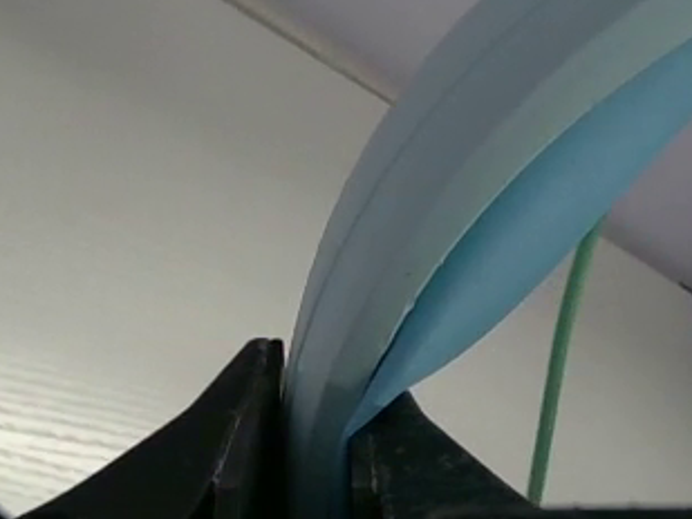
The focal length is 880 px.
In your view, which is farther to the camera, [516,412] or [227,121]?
[516,412]

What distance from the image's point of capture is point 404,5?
0.604 metres

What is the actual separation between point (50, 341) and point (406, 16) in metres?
0.337

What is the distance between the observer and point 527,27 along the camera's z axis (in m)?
0.099

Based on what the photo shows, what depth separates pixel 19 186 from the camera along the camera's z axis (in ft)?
1.438

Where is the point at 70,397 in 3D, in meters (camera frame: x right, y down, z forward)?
(-0.134, 0.067, 0.426)

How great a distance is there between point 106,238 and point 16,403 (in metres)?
0.101

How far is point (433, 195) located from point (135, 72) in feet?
1.462

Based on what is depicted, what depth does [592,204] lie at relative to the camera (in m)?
0.111

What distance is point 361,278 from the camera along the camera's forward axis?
3.97 inches

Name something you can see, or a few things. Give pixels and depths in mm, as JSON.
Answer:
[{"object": "pale blue headband", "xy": [587, 30], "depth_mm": 92}]

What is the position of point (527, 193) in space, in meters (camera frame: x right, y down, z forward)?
(0.022, -0.008, 0.104)

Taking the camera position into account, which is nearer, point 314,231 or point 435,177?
point 435,177

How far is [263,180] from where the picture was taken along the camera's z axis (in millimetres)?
558

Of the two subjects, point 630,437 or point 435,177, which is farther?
point 630,437

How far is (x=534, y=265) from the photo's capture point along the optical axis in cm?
11.0

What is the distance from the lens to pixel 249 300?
523 millimetres

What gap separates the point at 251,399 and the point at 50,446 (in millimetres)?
335
